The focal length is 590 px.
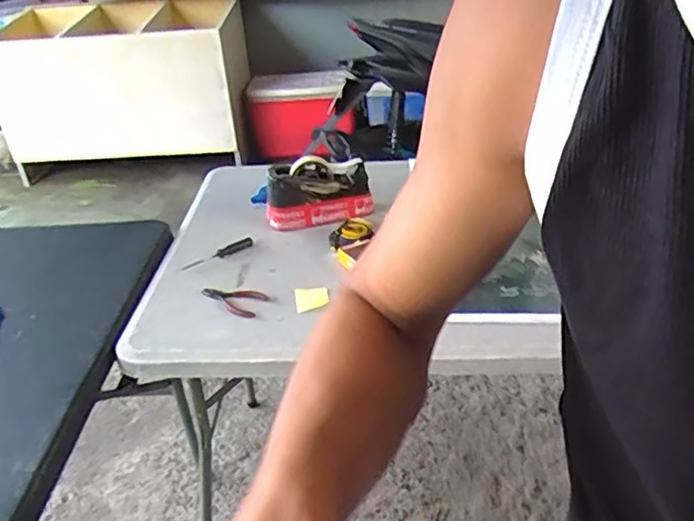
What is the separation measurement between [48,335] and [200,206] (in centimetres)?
43.8

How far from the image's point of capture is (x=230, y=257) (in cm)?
105.5

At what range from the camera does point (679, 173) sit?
0.181 m

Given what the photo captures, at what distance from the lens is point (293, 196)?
1.123 meters

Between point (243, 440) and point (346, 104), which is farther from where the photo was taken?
point (346, 104)

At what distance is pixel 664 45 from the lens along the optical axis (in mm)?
176

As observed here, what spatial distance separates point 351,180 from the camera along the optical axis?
1.159 metres

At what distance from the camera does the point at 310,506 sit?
20.5 cm

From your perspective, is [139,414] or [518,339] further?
[139,414]

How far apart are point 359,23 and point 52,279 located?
4.918 feet

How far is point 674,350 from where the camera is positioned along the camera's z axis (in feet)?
0.659

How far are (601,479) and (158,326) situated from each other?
2.335 ft

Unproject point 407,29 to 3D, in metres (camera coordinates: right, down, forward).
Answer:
(0.212, -0.811, 2.060)

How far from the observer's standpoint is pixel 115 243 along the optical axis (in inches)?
42.70

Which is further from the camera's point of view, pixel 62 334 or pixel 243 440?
pixel 243 440

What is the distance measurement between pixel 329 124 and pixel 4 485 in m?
1.771

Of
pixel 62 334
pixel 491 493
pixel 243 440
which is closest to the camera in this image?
pixel 62 334

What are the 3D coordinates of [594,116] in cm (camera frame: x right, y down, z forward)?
(8.4, -4.9, 19.8)

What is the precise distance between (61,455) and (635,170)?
72.1 centimetres

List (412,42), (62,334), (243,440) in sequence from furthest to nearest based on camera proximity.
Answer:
(412,42) → (243,440) → (62,334)

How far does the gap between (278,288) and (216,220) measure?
293 millimetres

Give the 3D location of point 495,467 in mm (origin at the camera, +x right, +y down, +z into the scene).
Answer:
(376, 525, 1488)

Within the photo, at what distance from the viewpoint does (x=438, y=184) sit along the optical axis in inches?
11.07
